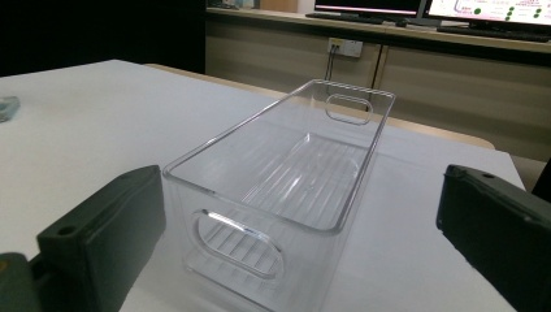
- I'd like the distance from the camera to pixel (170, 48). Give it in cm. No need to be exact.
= 126
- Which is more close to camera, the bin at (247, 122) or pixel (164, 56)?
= bin at (247, 122)
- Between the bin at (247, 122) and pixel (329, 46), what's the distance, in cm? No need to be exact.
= 137
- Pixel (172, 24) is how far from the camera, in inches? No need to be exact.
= 48
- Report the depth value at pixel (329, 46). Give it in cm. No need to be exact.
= 144
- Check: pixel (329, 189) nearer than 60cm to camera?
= yes
